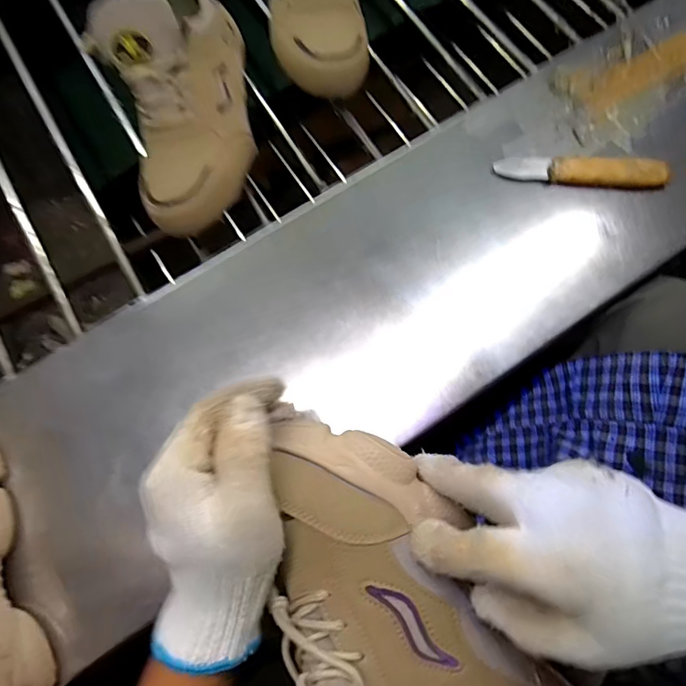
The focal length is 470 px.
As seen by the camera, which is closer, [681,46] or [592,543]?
[592,543]

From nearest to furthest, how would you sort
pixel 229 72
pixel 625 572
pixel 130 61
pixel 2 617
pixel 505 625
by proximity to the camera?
pixel 625 572, pixel 505 625, pixel 2 617, pixel 130 61, pixel 229 72

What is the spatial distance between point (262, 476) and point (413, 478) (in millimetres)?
95

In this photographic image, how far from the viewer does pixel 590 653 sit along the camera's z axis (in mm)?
232

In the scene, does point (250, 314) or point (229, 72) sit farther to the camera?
point (229, 72)

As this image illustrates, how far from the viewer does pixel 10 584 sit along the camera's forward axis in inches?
15.39

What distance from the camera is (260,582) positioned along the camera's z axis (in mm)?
276

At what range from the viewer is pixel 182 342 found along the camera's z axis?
425mm

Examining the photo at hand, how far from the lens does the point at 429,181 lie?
0.433 meters

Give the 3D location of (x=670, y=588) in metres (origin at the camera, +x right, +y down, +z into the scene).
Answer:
(0.161, 0.120, 0.221)

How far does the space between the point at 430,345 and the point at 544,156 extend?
22.2 cm

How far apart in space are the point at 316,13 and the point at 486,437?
0.478 metres

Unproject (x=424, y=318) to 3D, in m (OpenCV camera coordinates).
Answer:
(0.074, -0.023, 0.416)

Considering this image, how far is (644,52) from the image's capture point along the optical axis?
455 mm

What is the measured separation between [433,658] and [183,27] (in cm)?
54.8

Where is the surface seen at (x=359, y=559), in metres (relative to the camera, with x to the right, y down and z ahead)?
(0.011, 0.124, 0.277)

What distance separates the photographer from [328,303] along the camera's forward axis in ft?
1.382

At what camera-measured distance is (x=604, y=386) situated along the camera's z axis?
40.7 centimetres

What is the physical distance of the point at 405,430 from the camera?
390 mm

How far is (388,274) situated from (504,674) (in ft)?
0.981

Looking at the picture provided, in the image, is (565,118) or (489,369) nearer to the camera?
(489,369)

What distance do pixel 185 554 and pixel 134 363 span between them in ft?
0.724

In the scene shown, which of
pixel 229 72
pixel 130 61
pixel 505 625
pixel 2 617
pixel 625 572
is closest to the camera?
pixel 625 572
